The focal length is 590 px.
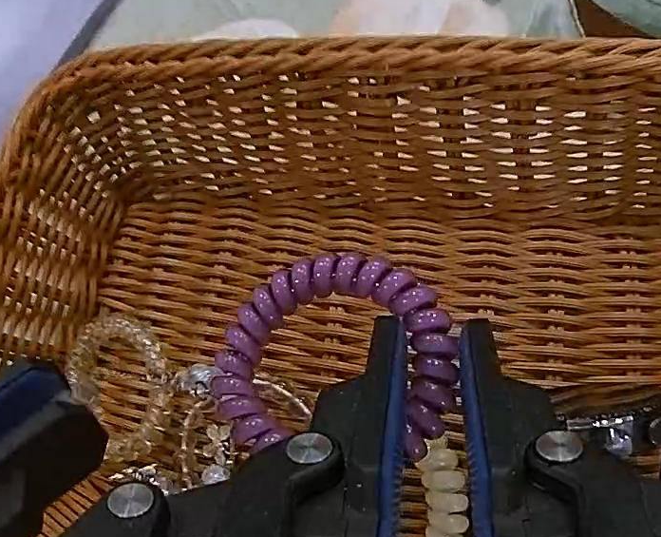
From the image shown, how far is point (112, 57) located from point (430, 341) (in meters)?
0.16

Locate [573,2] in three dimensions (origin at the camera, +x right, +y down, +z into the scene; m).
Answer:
(0.113, -0.125, 0.238)

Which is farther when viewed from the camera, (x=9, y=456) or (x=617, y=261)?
(x=617, y=261)

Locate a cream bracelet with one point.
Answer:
(436, 524)

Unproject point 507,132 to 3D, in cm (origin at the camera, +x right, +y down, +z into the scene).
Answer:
(5.5, -4.2, 17.4)

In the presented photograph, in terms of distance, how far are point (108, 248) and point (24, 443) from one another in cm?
13.8

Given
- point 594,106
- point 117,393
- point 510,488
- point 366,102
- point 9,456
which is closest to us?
point 510,488

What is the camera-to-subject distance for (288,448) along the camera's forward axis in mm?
87

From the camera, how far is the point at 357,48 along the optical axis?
0.17 m

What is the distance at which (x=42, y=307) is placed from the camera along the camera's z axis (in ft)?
0.67

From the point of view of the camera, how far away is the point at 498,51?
0.16 meters

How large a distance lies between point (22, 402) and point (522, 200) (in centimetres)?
16.2

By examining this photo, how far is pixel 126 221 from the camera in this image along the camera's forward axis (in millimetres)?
233

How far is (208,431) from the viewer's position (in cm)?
18.4

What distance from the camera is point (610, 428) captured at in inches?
4.53

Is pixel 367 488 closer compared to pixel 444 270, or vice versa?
pixel 367 488

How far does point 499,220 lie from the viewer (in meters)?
0.20

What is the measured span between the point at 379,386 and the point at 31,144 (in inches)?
6.81
